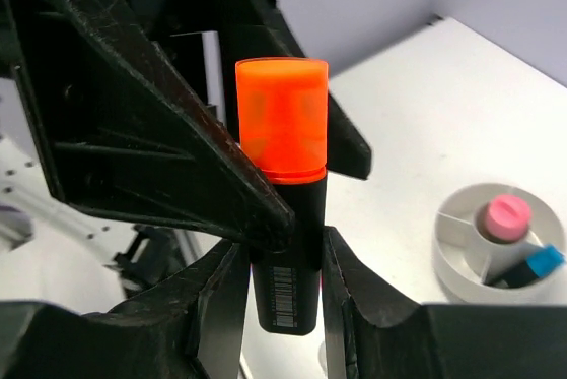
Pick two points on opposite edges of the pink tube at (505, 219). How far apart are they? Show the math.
True size ≈ 5.3 cm
Edge pixels: (499, 240), (513, 194)
Apparent size = √((513 - 499)² + (240 - 194)²) = 48 px
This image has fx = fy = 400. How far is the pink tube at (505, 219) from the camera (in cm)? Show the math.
Distance = focal length × true size / apparent size = 400 × 5.3 / 48 = 44.2 cm
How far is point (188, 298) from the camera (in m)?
0.08
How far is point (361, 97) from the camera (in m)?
0.80
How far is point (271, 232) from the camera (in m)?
0.11
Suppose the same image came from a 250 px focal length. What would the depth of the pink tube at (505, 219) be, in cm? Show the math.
Distance = focal length × true size / apparent size = 250 × 5.3 / 48 = 27.6 cm
